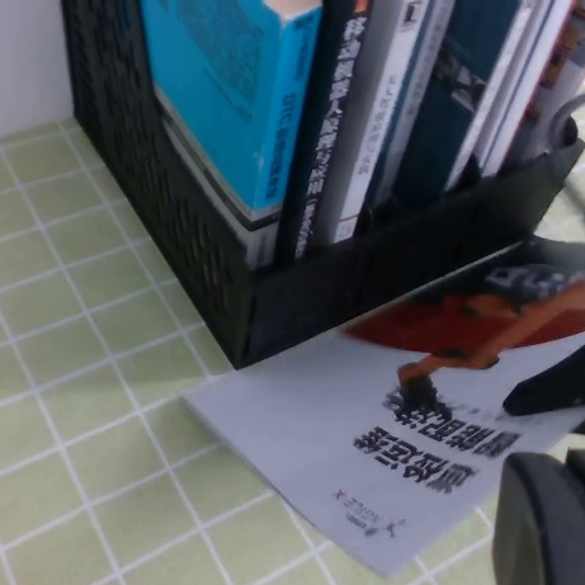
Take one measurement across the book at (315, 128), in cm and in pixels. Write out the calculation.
Real size ≈ 1.7 cm
Edges: (300, 126), (338, 133)
Size in the image = √((338 - 300)² + (133 - 126)²) = 39 px
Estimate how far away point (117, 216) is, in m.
0.552
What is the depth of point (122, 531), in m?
0.419
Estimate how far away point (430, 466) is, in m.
0.374
